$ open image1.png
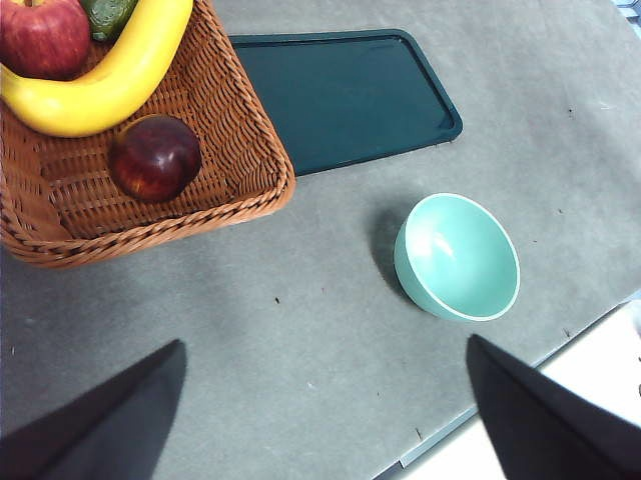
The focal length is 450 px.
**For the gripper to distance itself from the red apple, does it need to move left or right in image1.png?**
right

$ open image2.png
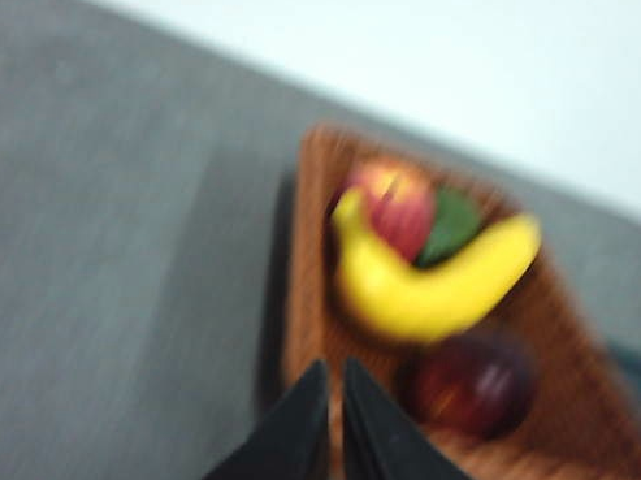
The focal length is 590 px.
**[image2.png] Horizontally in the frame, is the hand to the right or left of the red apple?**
left

